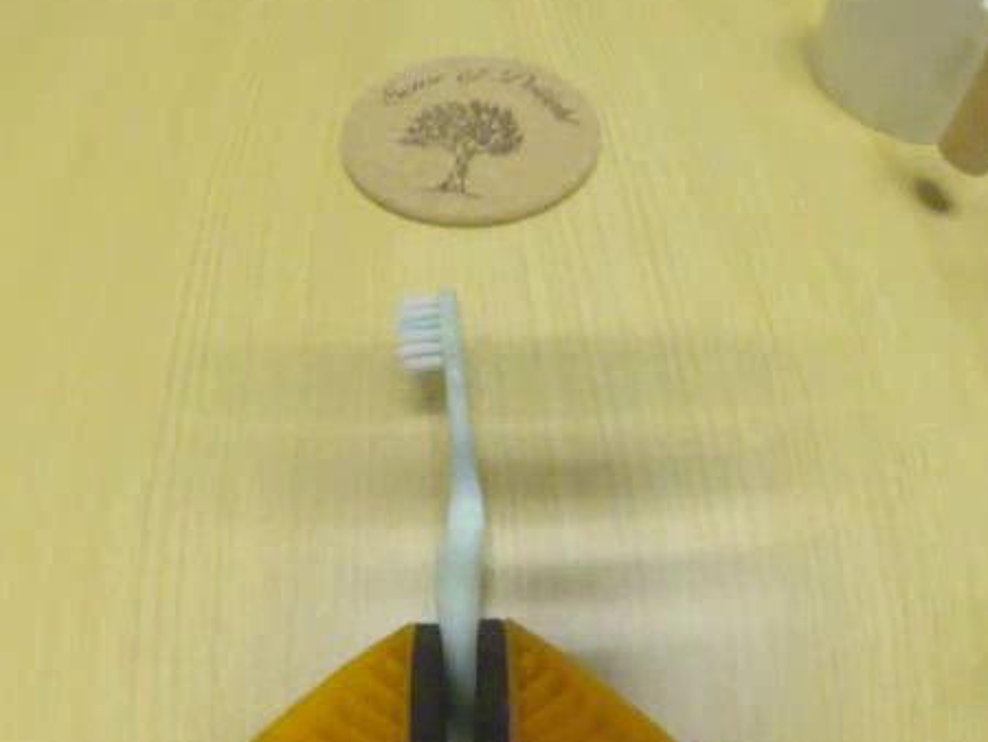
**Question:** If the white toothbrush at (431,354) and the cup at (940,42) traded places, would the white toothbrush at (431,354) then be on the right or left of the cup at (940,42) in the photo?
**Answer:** right

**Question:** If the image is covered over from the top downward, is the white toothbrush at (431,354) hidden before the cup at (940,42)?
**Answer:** no

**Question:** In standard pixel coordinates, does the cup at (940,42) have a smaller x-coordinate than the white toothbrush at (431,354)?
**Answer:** no

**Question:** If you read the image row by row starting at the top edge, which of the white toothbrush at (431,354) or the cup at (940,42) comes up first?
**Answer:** the cup

